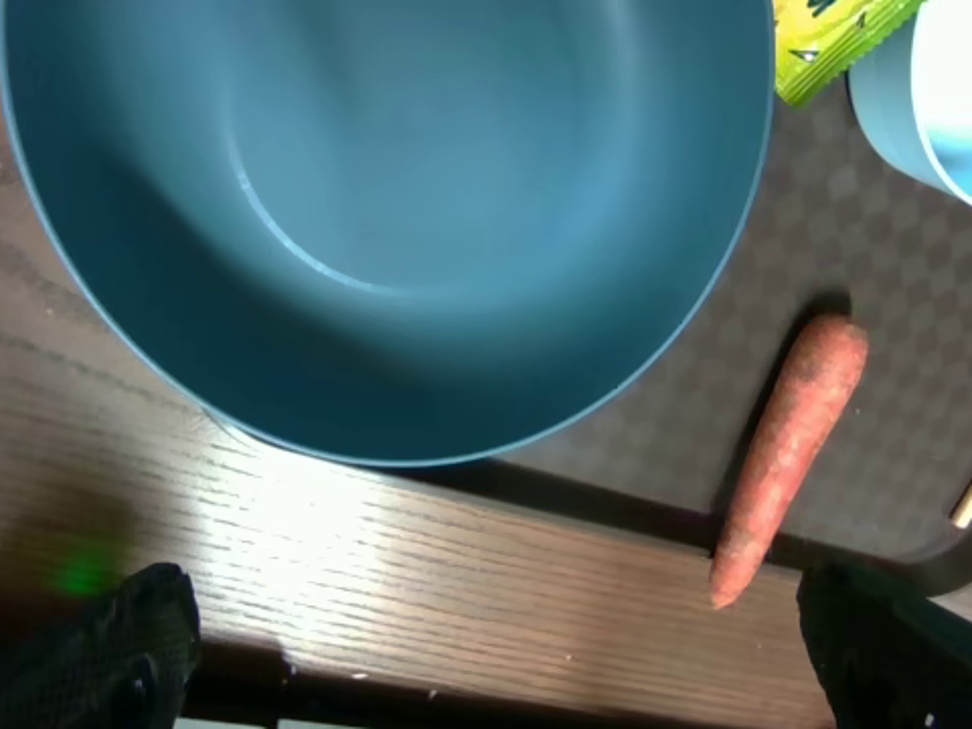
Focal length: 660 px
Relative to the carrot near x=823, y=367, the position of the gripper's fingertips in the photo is lower.
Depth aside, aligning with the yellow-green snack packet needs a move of 0.106 meters right and 0.076 meters up.
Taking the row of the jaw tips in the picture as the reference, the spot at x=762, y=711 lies below it.
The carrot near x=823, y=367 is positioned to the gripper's right.
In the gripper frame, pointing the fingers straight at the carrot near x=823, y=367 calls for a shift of 0.131 meters right and 0.043 meters down.
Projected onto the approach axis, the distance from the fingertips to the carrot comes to 0.163 meters.
